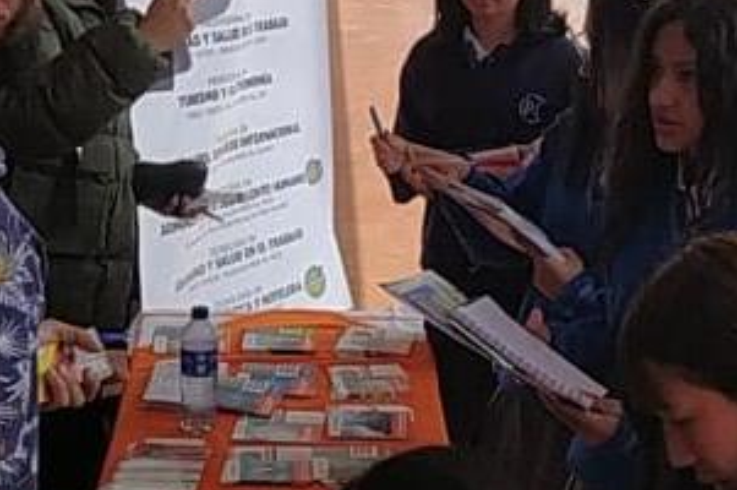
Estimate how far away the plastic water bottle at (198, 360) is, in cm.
297.7
